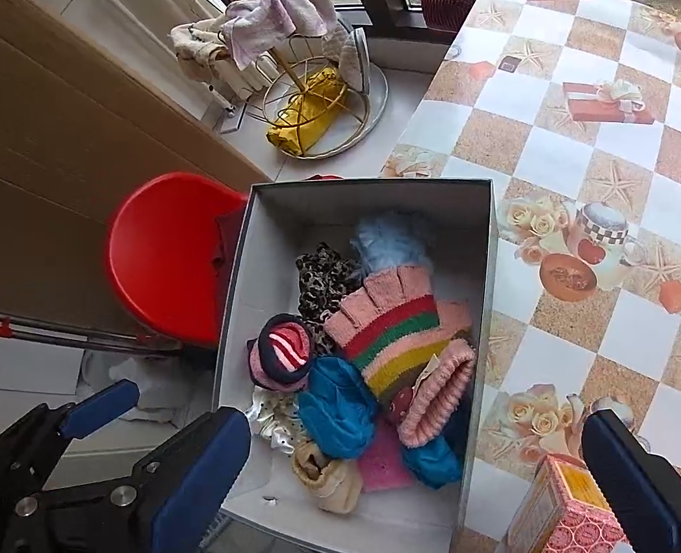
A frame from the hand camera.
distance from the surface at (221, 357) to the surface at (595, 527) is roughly 290 mm
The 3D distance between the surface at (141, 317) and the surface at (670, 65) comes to 826 mm.
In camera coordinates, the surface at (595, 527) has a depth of 139 mm.
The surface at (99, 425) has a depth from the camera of 201 mm.
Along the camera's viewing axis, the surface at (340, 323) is 324 mm out.
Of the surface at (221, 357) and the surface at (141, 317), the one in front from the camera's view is the surface at (221, 357).
